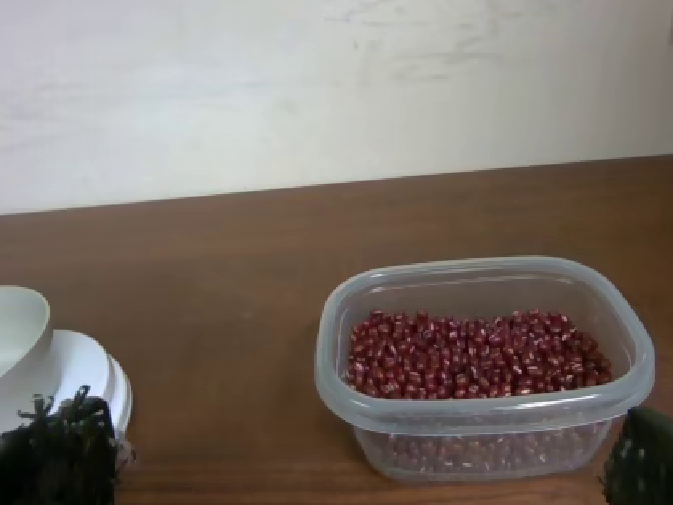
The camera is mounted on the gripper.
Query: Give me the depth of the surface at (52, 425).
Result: 0.084 meters
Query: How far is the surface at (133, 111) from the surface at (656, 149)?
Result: 0.607 meters
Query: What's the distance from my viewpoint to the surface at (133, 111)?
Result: 0.597 meters
